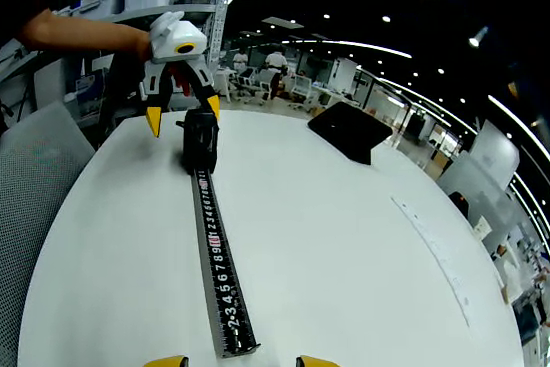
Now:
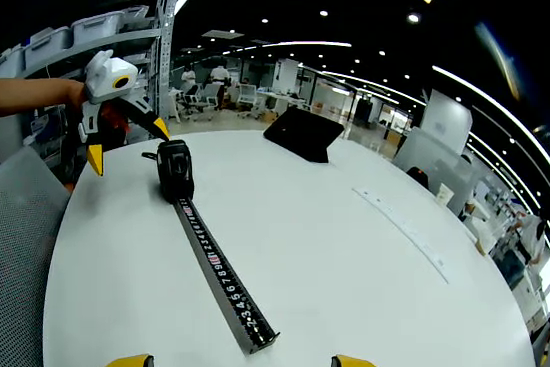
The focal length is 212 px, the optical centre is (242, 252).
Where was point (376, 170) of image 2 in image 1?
[418, 185]
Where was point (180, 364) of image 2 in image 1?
[145, 347]
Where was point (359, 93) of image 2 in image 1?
[413, 107]
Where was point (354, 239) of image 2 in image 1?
[381, 252]
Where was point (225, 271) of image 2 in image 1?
[222, 256]
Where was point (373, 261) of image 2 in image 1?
[396, 282]
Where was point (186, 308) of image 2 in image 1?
[169, 288]
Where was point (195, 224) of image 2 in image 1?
[206, 199]
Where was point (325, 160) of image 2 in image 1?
[367, 162]
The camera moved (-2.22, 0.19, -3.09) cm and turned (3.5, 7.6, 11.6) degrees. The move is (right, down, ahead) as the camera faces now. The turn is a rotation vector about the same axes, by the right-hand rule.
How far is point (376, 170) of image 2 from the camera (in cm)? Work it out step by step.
Same point in image 1: (418, 185)
Lens distortion: too large to triangulate
Estimated depth ≈ 55.7 cm
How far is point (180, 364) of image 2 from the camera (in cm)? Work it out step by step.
Same point in image 1: (145, 347)
Lens distortion: too large to triangulate
Estimated depth ≈ 15.2 cm
